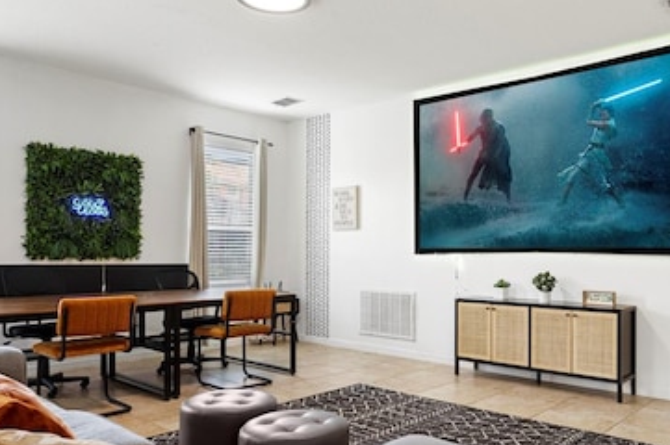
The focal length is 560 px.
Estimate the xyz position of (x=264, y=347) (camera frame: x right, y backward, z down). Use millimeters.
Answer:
(-833, -7003, 1549)

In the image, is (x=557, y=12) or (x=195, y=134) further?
(x=195, y=134)

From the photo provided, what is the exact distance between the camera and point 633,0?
371 centimetres

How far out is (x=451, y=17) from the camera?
4189mm

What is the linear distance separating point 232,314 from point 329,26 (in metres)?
2.46

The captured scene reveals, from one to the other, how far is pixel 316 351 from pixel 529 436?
11.8ft

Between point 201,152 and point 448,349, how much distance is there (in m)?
3.58

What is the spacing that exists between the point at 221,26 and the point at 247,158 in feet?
9.71

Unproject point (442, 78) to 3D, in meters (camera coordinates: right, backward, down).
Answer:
(1.11, -5.70, -1.44)

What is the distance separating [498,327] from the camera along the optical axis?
4.93m

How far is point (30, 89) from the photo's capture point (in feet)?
18.9

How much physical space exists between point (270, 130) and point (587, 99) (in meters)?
4.20

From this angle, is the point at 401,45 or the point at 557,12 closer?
the point at 557,12

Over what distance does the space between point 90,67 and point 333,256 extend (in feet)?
10.8

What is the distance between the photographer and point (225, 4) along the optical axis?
13.7 ft

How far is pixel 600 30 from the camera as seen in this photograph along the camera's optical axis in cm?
424

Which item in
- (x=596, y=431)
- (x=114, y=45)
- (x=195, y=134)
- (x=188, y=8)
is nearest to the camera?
(x=596, y=431)

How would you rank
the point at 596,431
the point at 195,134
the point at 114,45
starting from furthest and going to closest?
the point at 195,134 → the point at 114,45 → the point at 596,431

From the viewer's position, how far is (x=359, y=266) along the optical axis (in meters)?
6.84

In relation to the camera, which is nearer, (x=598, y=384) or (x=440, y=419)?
(x=440, y=419)

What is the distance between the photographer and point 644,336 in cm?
435

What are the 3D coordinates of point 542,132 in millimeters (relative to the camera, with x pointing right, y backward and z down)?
(1921, -5044, -824)

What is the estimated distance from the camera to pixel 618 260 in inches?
179
